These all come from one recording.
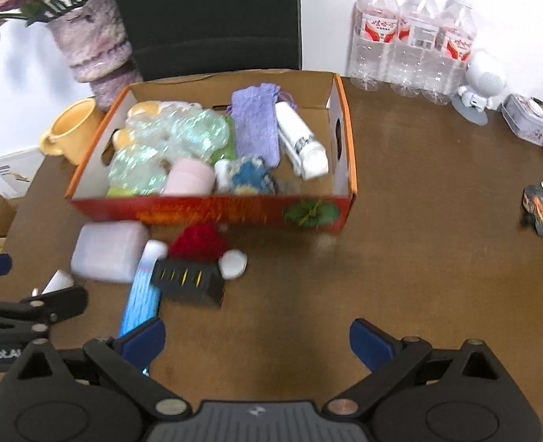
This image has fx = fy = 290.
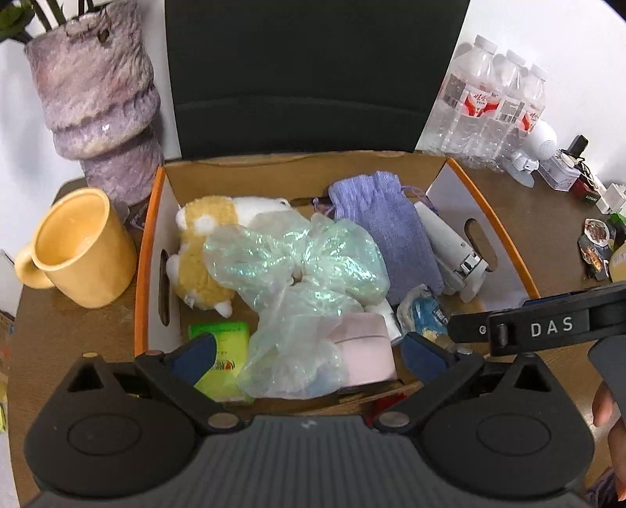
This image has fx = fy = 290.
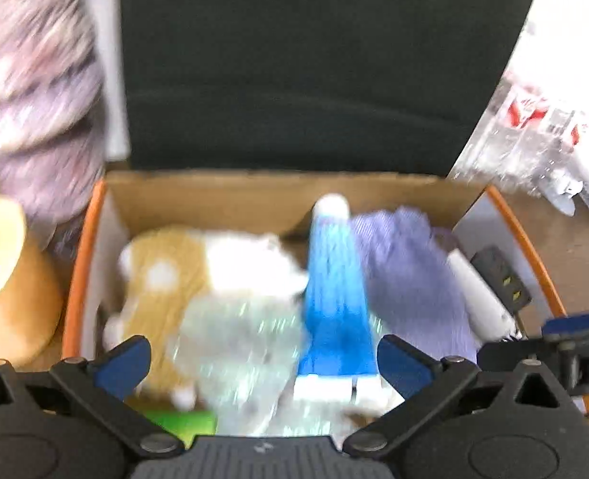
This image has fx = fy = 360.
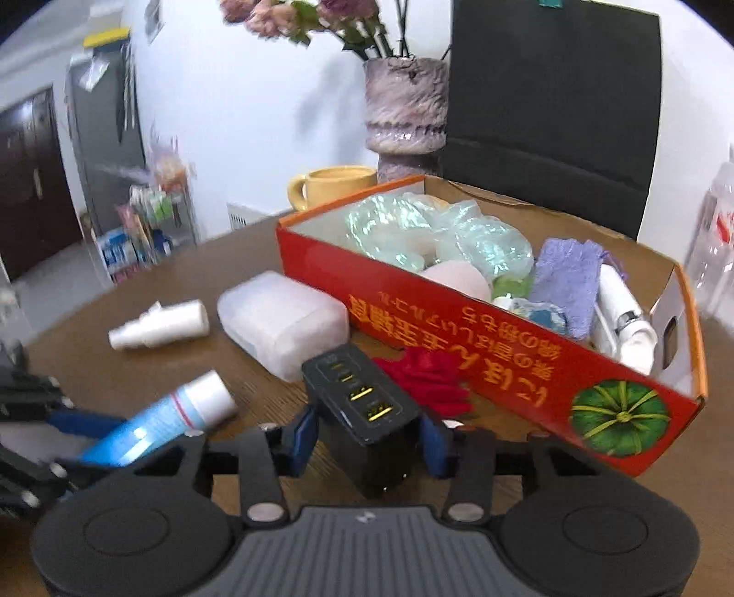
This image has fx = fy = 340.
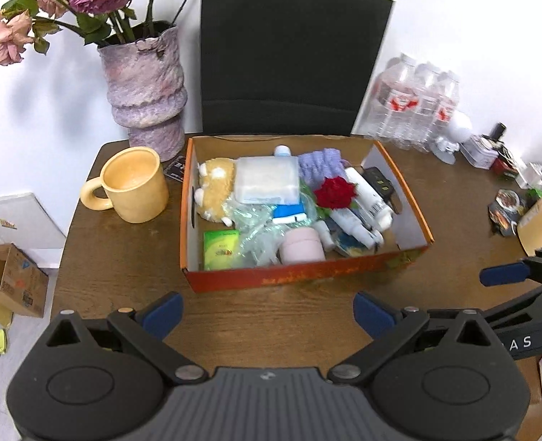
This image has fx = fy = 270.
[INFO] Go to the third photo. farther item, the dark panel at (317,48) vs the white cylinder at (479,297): The white cylinder
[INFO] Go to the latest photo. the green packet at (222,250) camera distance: 0.338 metres
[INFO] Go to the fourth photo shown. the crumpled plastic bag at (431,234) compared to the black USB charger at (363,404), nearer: The black USB charger
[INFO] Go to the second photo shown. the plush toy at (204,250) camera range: 0.201 metres
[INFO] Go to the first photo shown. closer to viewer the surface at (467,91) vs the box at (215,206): The box at (215,206)
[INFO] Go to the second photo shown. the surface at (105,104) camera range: 0.183 metres
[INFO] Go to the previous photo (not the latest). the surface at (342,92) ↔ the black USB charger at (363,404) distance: 0.663 metres
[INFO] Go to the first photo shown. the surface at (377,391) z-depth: 0.058 metres
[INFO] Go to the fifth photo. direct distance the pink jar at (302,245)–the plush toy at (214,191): 0.138 metres
